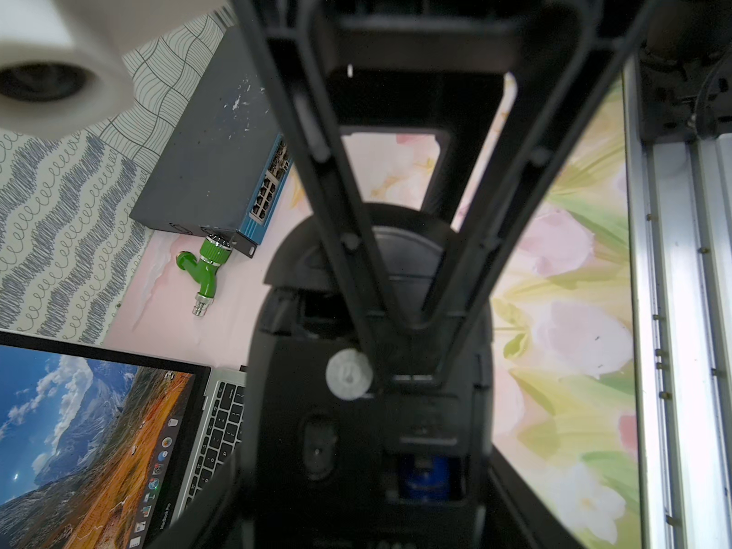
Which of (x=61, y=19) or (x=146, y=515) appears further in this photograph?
(x=146, y=515)

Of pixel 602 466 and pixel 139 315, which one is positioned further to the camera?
pixel 139 315

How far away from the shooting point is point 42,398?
282 mm

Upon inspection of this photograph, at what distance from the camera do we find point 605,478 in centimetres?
22.5

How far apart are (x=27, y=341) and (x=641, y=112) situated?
0.602 meters

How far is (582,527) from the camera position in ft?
0.729

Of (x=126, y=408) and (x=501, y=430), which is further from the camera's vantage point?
(x=126, y=408)

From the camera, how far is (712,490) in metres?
0.204

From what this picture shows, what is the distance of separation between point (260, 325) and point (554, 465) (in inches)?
10.52

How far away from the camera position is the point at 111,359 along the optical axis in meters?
0.320

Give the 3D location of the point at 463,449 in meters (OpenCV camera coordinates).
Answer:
(0.021, 0.035, 0.068)

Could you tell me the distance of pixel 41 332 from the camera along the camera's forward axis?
0.472m

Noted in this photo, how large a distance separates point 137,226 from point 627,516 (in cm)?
75.3

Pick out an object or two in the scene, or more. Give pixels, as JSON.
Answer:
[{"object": "black mouse", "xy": [373, 418]}]

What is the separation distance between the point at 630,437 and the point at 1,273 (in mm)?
745

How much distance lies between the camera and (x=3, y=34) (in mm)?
59

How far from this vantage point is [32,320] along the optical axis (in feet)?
1.517

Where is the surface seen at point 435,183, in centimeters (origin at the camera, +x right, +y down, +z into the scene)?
(2.1, -2.6, 9.3)
